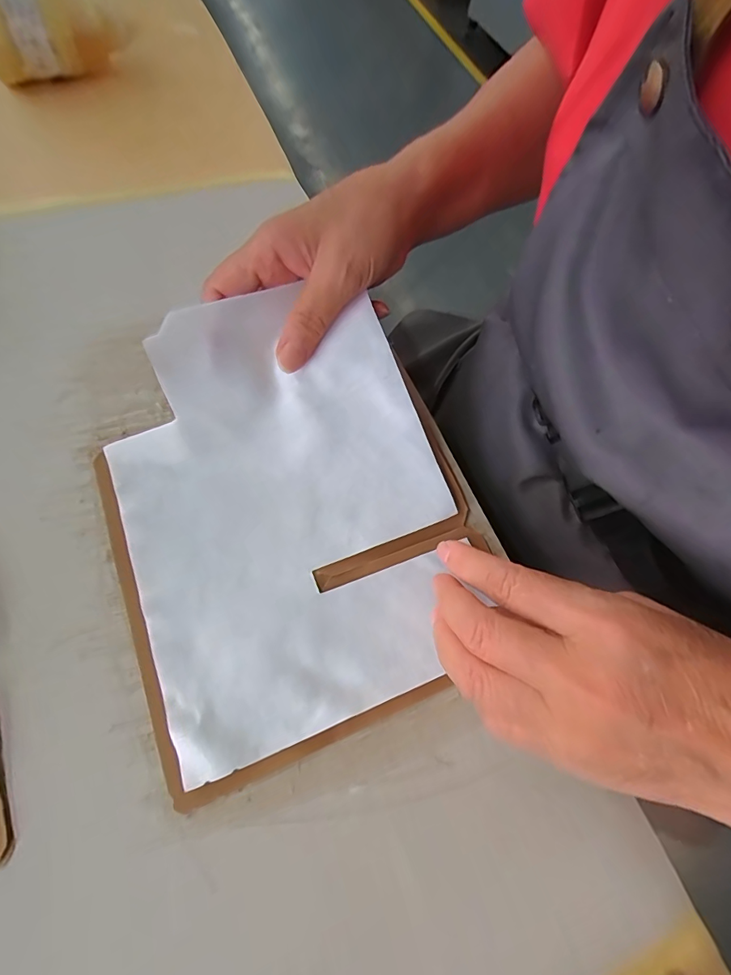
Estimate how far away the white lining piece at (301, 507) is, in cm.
22.8
